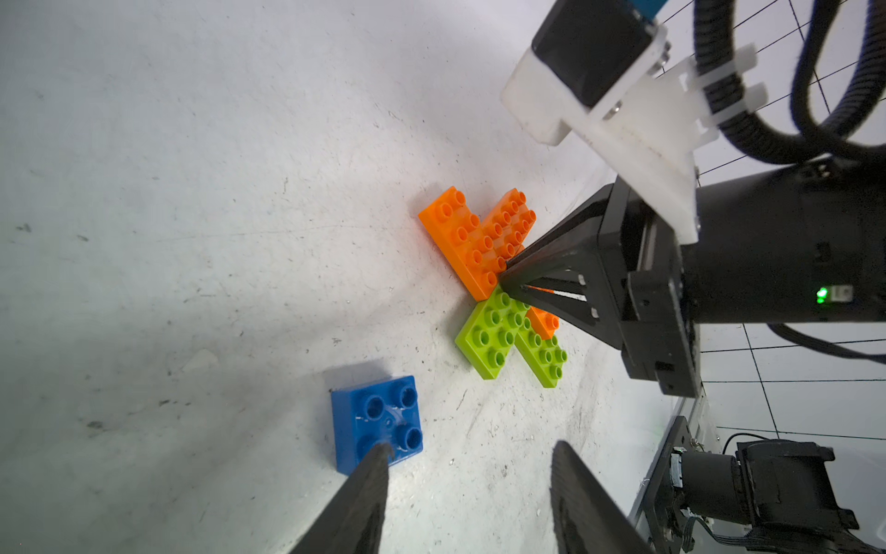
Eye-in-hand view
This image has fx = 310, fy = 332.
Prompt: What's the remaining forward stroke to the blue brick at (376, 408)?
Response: around 2.7 centimetres

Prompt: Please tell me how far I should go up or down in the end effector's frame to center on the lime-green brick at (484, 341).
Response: down: 2.6 centimetres

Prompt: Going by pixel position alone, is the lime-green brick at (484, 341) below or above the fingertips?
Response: above

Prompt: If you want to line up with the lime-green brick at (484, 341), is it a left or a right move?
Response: right

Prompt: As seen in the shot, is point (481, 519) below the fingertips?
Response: yes

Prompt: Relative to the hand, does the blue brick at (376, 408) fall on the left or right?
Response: left

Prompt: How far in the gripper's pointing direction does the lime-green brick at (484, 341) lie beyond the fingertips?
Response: around 8.5 centimetres

